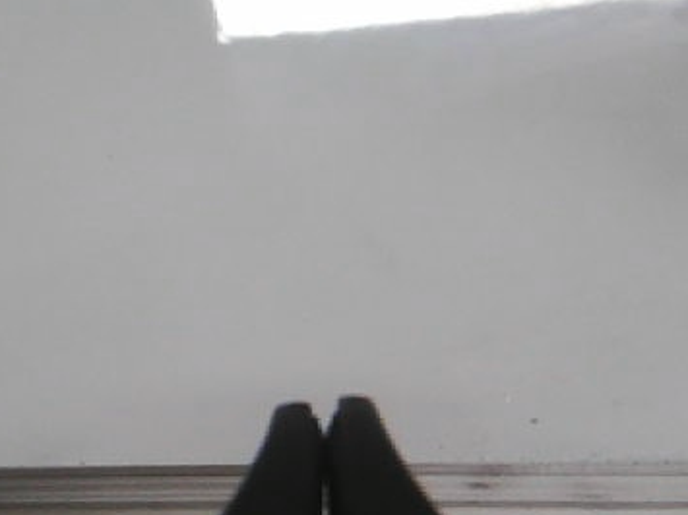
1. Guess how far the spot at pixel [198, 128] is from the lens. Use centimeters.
28.9
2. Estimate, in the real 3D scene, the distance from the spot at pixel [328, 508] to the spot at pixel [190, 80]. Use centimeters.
22.4
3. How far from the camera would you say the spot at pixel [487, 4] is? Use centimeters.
29.0
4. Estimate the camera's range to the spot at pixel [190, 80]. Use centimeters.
29.3
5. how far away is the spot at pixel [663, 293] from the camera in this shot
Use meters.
0.267
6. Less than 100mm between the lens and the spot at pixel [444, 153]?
No
